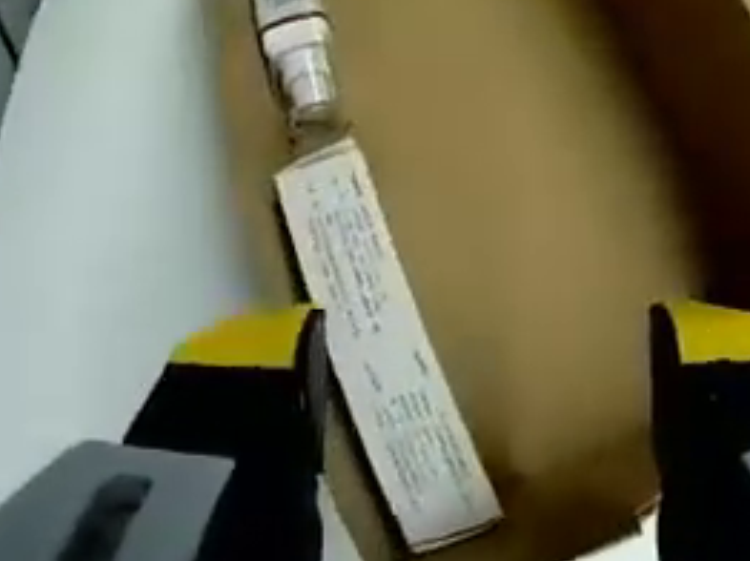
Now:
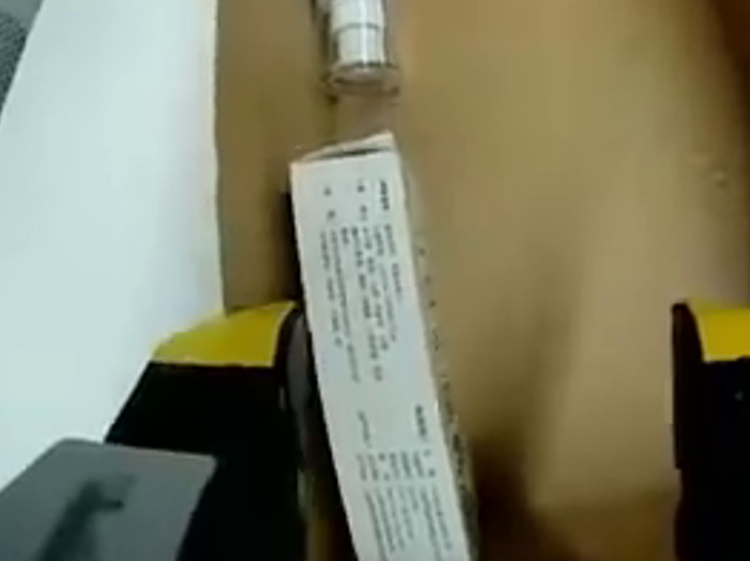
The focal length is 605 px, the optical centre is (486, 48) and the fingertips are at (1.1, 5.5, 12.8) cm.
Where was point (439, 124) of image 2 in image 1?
[388, 146]
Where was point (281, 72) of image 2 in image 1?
[263, 112]
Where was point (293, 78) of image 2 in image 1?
[267, 121]
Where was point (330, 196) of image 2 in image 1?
[313, 192]
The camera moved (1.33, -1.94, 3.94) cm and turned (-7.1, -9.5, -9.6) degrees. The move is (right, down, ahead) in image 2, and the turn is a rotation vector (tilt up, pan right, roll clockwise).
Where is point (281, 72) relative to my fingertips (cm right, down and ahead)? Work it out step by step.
Match in image 1: (263, 112)
Lens distortion: too large to triangulate
Depth ≈ 15.9 cm
Right of the camera ≈ -5.6 cm
Down from the camera ≈ 0.7 cm
From the fingertips = (right, down, depth) − fingertips = (-5.6, 0.7, 15.9) − (1.1, 5.5, 12.8) = (-6.7, -4.8, 3.1) cm
Between the fingers? no
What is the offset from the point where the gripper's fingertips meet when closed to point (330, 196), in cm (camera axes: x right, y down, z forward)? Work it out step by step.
Match in image 1: (313, 192)
Lens distortion: small
With the camera's turn undone = (313, 192) rotated by (7.1, 9.5, 9.6) degrees = (405, 90)
Parallax in y = 90 − 196 = -106 px
Pixels from centre = 90 − 48 = 42 px
Depth = (focal length × move down − pixels from centre × move ahead) ÷ parallax = (605 × (-1.94) − 42 × 3.94) ÷ (-106) = (-1173.7 − 165.48) ÷ (-106) = -1339.18 ÷ (-106) = 12.6 cm
Right of the camera ≈ -3.4 cm
Down from the camera ≈ 3.2 cm
From the fingertips = (right, down, depth) − fingertips = (-3.4, 3.2, 12.6) − (1.1, 5.5, 12.8) = (-4.5, -2.3, -0.2) cm
Between the fingers? no
